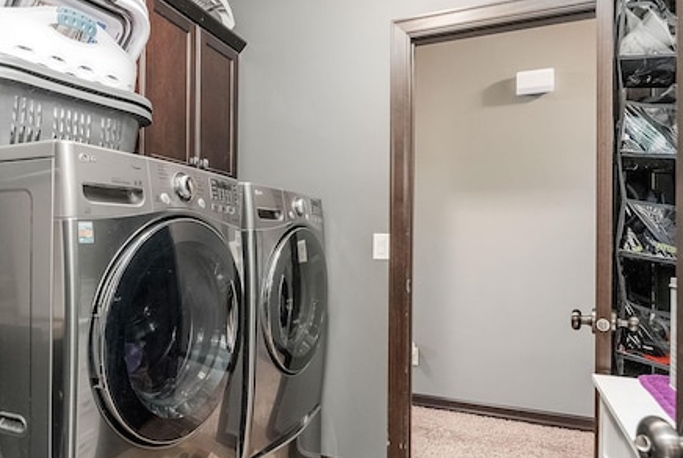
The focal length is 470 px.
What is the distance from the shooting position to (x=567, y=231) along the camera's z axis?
301cm

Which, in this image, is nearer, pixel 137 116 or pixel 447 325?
pixel 137 116

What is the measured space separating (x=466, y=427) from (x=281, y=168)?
6.43 ft

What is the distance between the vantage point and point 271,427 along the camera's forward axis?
5.78ft

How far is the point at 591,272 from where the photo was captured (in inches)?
115

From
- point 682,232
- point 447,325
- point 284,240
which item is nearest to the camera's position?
point 682,232

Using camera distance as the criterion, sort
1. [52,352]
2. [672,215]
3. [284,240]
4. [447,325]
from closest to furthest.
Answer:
[52,352]
[672,215]
[284,240]
[447,325]

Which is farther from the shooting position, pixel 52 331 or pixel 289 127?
pixel 289 127

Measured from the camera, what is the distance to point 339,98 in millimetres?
2354

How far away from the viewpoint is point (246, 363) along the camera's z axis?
5.31 feet

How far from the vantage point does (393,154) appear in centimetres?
223

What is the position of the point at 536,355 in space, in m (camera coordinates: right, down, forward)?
(1.22, 0.80, 3.05)

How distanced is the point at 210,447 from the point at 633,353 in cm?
130

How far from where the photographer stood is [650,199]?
1553mm

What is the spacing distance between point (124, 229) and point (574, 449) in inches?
106

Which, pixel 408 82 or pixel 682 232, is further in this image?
pixel 408 82

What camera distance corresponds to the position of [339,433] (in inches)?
89.6

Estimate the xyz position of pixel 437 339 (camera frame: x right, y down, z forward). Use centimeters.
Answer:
(66, 77, 329)

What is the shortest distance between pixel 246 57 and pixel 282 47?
0.22m

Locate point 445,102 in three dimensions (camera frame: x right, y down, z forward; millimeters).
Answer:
(702, -859, 3333)

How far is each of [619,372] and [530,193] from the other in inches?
72.9

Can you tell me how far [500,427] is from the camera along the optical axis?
2.97 meters

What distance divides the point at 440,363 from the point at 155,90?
249 centimetres
